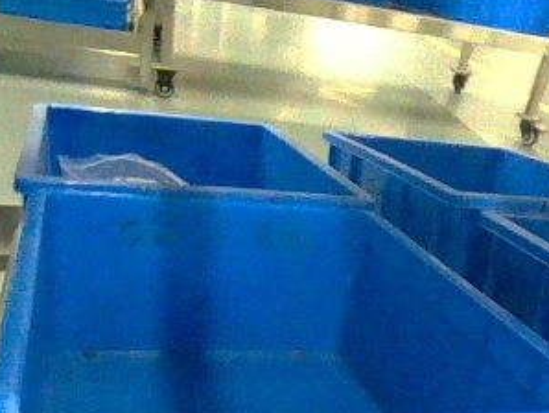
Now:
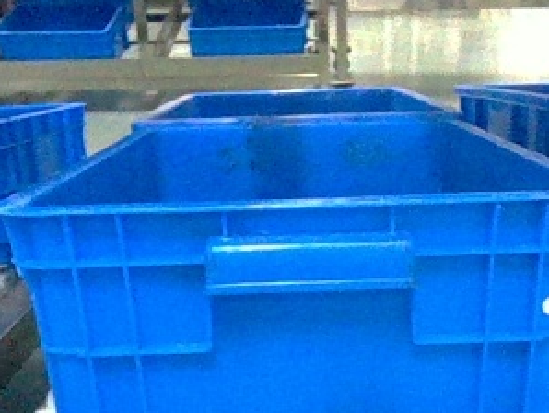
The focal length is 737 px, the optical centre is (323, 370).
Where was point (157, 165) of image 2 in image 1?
[53, 231]
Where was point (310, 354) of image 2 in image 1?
out of view
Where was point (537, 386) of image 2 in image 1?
out of view
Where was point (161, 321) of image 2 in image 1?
out of view
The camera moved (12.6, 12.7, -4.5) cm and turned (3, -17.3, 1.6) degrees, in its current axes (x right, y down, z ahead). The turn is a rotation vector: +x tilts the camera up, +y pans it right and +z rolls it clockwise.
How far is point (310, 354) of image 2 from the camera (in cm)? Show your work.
Match in image 1: out of view, so can't triangulate
Depth ≈ 40.2 cm
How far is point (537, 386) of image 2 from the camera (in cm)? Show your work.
Match in image 1: out of view, so can't triangulate
Depth ≈ 41.7 cm
